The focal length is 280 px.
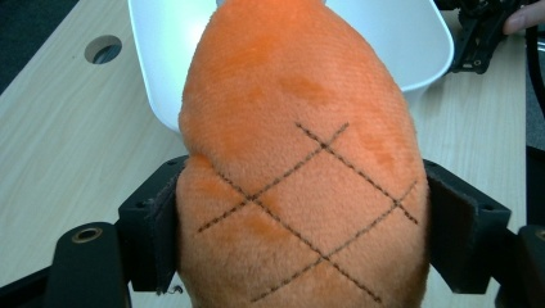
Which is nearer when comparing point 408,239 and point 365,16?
point 408,239

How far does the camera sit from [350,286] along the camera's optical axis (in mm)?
62

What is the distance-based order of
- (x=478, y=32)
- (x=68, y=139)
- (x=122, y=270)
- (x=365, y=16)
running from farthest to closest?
(x=68, y=139) > (x=478, y=32) > (x=365, y=16) > (x=122, y=270)

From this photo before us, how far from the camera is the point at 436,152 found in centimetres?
29.5

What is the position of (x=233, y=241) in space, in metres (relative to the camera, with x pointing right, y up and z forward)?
(-0.009, -0.020, 0.063)

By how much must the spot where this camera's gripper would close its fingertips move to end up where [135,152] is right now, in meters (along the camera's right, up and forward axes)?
(-0.162, 0.010, 0.196)

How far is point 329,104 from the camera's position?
0.06m

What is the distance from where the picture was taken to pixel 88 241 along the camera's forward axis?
6.1 cm

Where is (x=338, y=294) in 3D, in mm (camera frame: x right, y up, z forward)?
(15, -31, 62)

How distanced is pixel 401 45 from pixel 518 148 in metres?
0.20

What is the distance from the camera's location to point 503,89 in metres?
0.32

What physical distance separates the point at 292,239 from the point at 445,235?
44 mm

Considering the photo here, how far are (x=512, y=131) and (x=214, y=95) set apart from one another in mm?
361

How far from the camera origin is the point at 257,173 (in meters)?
0.06

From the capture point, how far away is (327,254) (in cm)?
6.1

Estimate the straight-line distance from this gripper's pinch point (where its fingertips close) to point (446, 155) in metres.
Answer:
0.25

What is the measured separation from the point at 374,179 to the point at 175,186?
0.05 metres

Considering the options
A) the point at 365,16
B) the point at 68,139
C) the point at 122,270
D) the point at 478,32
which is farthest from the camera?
the point at 68,139

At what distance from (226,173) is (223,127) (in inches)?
0.43

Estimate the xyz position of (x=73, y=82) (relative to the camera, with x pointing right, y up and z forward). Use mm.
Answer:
(-249, 90, 347)

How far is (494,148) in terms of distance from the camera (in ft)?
0.97

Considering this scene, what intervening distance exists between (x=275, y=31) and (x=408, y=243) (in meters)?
0.06

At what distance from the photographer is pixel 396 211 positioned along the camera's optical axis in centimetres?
6.6

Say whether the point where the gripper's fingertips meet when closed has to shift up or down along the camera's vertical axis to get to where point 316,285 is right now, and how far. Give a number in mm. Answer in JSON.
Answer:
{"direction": "down", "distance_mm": 21}

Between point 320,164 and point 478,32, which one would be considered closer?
point 320,164

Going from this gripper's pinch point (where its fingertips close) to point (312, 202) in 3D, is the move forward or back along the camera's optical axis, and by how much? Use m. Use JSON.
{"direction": "back", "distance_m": 0.052}

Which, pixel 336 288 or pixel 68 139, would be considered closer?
pixel 336 288
